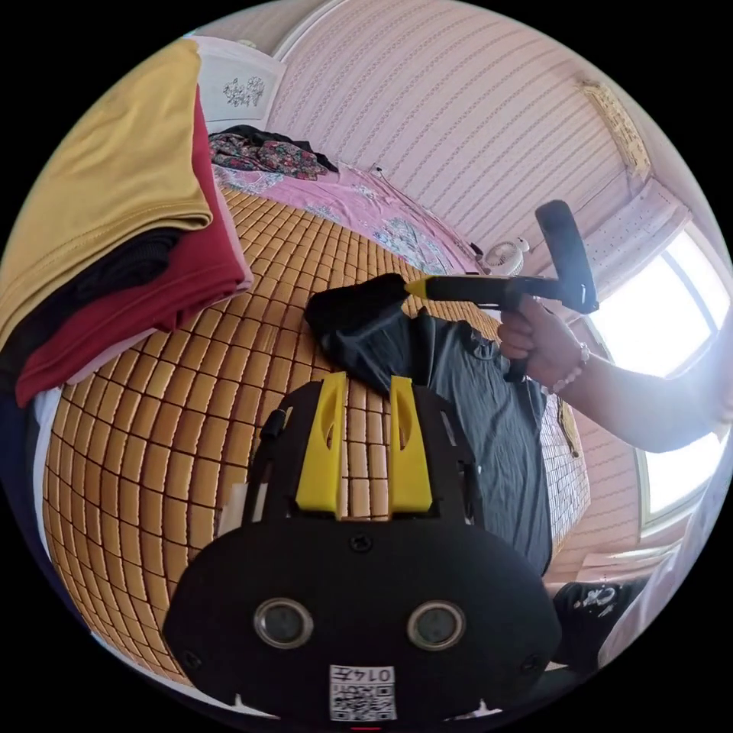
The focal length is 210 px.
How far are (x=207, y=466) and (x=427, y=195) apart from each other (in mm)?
1797

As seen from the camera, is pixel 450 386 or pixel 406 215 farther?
pixel 406 215

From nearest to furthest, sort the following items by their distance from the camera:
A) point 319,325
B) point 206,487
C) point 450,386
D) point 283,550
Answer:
1. point 283,550
2. point 206,487
3. point 319,325
4. point 450,386

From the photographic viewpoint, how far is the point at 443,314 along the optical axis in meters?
0.499

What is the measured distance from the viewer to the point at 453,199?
1193 millimetres

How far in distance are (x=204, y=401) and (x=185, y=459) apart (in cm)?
5.8

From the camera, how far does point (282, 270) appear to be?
292 millimetres

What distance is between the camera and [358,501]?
0.664ft

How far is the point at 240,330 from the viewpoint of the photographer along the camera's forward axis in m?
0.219

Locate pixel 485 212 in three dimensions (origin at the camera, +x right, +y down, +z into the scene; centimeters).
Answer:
(88.8, -124.5, 123.8)

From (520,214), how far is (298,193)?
5.783ft

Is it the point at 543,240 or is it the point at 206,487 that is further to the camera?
the point at 543,240

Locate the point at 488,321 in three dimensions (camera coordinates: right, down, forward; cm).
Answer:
(40.2, -17.9, 66.2)

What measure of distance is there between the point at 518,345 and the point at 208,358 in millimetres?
329

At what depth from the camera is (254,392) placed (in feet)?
0.659

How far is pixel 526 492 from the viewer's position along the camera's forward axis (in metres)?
0.356

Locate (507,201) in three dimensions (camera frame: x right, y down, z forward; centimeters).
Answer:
(104.3, -131.5, 112.0)

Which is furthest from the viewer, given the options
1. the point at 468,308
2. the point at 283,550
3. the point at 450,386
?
the point at 468,308

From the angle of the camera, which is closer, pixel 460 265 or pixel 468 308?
pixel 468 308

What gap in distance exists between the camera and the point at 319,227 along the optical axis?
1.328 feet

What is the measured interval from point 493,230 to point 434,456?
2018 millimetres

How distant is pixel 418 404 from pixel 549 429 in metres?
0.818

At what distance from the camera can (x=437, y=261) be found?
68.1 centimetres
